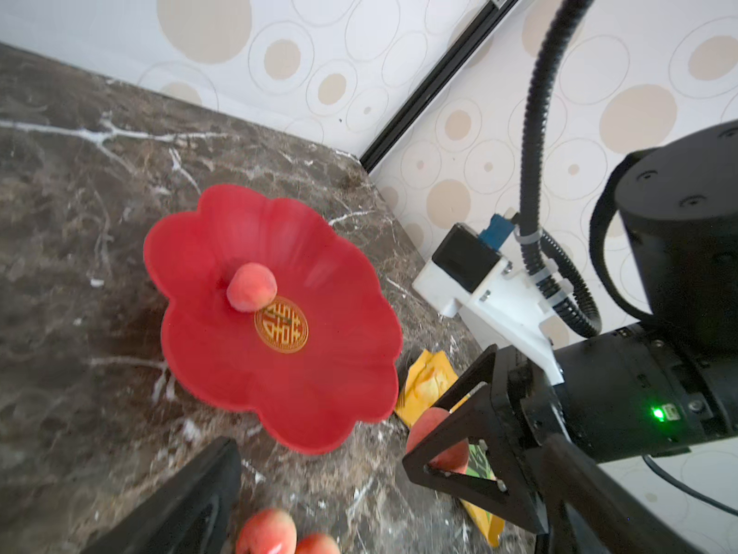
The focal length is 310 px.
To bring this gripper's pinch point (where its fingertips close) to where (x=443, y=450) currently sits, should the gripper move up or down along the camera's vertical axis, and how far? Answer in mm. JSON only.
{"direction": "down", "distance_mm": 43}

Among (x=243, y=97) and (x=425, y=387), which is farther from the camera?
(x=243, y=97)

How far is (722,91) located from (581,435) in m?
0.633

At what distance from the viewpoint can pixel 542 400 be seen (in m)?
0.133

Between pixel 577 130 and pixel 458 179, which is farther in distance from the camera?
pixel 458 179

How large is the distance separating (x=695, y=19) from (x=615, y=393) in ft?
2.170

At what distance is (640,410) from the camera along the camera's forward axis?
13.6 cm

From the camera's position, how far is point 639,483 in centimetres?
56.8

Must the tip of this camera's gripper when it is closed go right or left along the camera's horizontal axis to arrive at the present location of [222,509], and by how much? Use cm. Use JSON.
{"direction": "left", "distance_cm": 4.6}

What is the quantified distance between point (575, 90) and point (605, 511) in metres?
0.696

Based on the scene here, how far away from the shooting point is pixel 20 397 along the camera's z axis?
0.603ft

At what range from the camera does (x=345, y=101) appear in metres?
0.608

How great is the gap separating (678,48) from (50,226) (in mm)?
825

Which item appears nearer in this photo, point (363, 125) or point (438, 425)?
point (438, 425)

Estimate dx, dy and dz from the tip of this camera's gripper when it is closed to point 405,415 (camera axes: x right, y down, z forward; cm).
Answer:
(3.7, 10.0, 26.2)

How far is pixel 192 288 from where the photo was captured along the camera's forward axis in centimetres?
26.0

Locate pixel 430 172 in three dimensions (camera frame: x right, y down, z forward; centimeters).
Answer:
(14.6, -22.8, 71.9)

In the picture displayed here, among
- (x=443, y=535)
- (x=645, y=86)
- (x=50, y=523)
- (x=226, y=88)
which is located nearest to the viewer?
(x=50, y=523)

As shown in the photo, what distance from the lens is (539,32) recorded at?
573 mm

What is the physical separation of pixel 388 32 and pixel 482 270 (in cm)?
54.0

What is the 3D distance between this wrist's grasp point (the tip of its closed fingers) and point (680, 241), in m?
0.115

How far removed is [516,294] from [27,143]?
1.248ft

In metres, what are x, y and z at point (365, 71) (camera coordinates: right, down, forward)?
(-0.005, -0.357, 0.578)

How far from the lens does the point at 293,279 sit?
37.2 centimetres

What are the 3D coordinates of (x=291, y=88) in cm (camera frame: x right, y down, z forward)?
(-12.6, -29.2, 52.1)

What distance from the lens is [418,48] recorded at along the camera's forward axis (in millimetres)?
598

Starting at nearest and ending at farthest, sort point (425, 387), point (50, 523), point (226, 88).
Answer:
point (50, 523) < point (425, 387) < point (226, 88)
